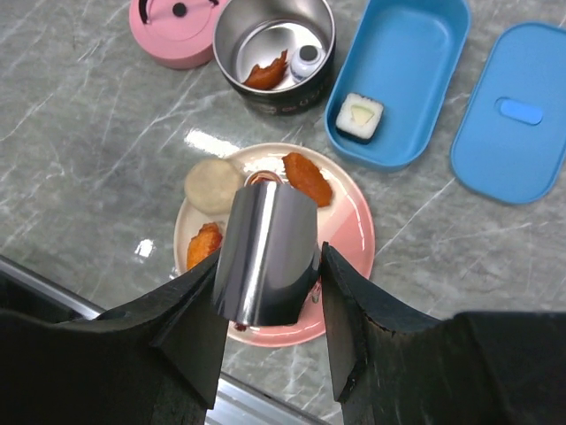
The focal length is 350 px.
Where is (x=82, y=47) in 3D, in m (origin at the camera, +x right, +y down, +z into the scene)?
(-0.255, -0.201, 0.425)

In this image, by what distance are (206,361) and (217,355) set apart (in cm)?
1.4

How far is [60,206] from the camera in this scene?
0.407m

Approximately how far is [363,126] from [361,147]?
26mm

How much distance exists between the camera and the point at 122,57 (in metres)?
0.417

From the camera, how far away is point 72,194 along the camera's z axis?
40.6cm

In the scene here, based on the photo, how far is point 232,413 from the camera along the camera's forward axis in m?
0.357

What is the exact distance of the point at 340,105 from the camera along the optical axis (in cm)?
36.1

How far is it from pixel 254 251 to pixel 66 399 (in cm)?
6.5

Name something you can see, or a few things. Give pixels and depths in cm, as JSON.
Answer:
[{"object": "pink plate", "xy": [354, 240], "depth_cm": 35.4}, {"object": "beige bun", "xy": [213, 186], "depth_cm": 34.0}, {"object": "round pink lid", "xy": [172, 27], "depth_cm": 39.4}, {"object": "steel bowl", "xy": [275, 53], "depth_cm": 38.6}, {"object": "blue lunch box", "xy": [407, 62], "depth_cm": 37.0}]

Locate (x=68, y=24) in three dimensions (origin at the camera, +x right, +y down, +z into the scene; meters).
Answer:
(-0.277, -0.233, 0.431)

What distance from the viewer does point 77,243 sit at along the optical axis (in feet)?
1.311

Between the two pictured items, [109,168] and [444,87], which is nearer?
[444,87]

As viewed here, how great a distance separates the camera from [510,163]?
1.133 ft

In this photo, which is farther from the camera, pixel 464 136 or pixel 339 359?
pixel 464 136

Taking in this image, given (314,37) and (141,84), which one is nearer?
(314,37)

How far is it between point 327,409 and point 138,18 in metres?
0.477

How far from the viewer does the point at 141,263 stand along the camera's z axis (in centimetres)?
38.8
